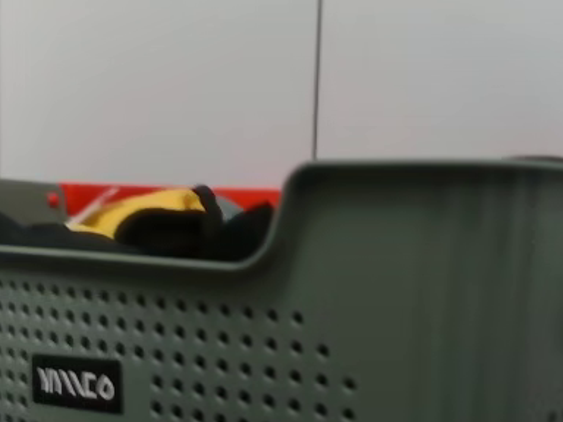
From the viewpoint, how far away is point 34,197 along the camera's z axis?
563 millimetres

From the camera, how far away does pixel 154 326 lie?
0.343 m

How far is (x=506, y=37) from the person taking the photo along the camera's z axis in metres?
0.543

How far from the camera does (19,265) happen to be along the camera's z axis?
15.47 inches

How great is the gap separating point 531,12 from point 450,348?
0.310m

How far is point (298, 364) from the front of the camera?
307mm

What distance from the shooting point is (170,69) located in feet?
2.410

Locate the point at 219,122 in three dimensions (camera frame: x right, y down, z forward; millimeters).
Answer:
(-49, -69, 696)

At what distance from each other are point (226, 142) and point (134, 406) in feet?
1.199

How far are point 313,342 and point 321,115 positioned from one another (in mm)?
346

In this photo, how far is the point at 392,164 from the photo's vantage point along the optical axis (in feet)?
0.932

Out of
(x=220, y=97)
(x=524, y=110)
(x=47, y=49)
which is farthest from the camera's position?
(x=47, y=49)

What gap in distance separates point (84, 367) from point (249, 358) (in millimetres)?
87

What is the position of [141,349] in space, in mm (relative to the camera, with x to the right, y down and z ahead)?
(-56, 56, 354)

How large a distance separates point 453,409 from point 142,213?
191 mm

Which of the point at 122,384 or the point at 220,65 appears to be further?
the point at 220,65

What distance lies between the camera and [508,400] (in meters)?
0.285

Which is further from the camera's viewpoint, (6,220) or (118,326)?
(6,220)

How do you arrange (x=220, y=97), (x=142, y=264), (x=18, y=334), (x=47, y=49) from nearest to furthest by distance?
(x=142, y=264)
(x=18, y=334)
(x=220, y=97)
(x=47, y=49)

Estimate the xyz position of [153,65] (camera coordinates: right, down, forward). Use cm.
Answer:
(-10.7, -12.1, 74.8)

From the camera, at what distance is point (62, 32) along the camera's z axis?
0.833m

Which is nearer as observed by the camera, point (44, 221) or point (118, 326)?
point (118, 326)

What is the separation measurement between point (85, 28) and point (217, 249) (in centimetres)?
53.8
